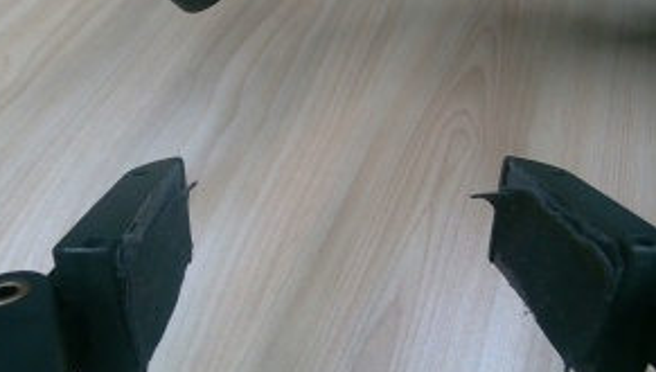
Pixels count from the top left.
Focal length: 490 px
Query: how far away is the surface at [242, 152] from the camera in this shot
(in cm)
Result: I'd estimate 23.9 cm.
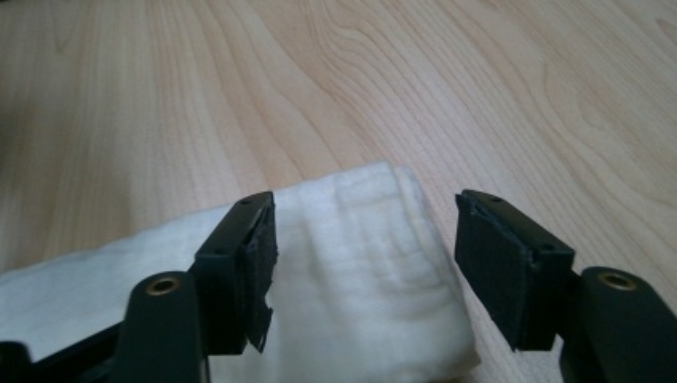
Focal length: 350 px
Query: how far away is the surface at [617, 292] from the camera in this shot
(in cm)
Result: I'd estimate 5.9 cm.
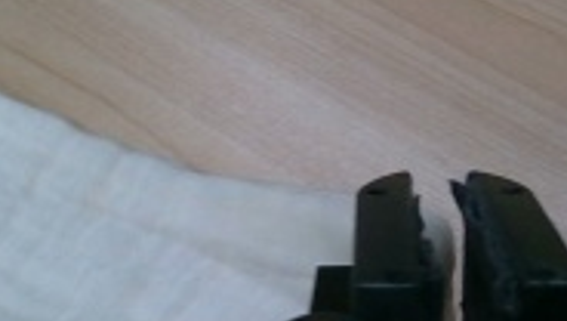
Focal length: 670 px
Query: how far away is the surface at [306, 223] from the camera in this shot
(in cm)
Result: I'd estimate 14.7 cm.
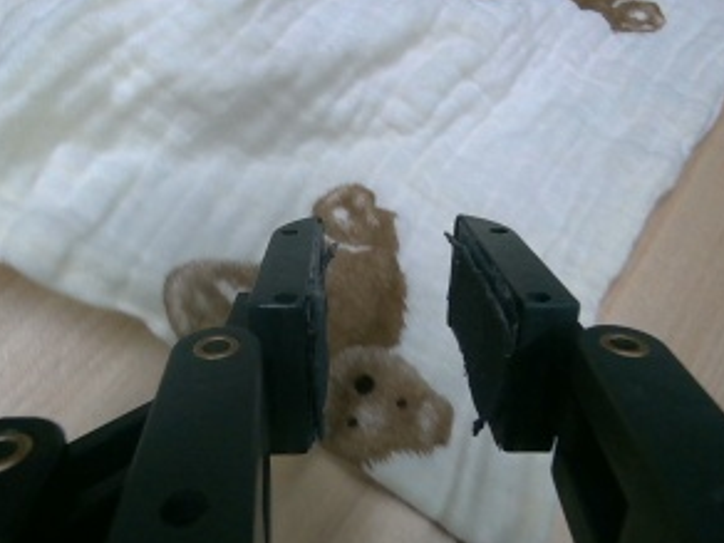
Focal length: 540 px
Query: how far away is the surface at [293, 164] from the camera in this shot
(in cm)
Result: I'd estimate 15.4 cm.
